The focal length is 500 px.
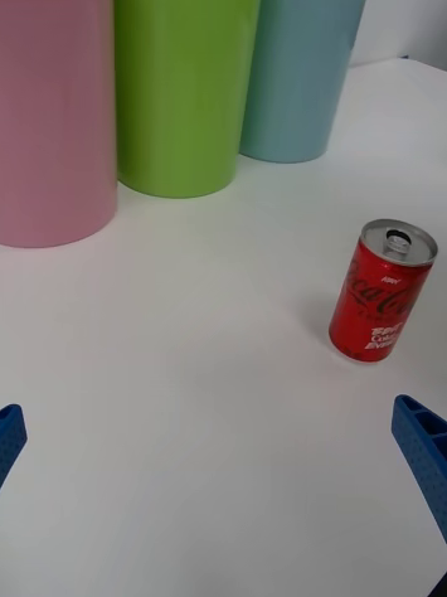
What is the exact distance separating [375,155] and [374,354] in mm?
388

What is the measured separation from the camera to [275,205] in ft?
1.824

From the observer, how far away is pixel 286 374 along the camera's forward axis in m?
0.374

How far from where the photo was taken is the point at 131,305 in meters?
0.416

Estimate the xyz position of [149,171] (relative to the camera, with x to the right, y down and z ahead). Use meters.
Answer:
(-0.080, -0.137, 0.526)

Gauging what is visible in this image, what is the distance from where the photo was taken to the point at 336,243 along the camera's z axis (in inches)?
20.11

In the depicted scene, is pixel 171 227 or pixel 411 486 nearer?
pixel 411 486

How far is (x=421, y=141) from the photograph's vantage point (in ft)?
2.361

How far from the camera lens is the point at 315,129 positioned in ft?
1.996

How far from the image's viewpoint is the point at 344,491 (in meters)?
0.308

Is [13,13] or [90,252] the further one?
[90,252]

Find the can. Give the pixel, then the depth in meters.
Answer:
(380, 290), 0.338 meters

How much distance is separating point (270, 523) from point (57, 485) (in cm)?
12.6

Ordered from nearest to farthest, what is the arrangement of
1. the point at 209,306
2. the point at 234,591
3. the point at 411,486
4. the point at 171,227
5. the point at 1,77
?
the point at 234,591 → the point at 411,486 → the point at 1,77 → the point at 209,306 → the point at 171,227

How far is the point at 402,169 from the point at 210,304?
14.83 inches

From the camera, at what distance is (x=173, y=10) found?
40.9cm

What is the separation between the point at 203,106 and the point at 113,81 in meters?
0.092

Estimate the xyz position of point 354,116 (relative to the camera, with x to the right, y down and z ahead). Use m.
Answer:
(0.205, -0.285, 0.763)
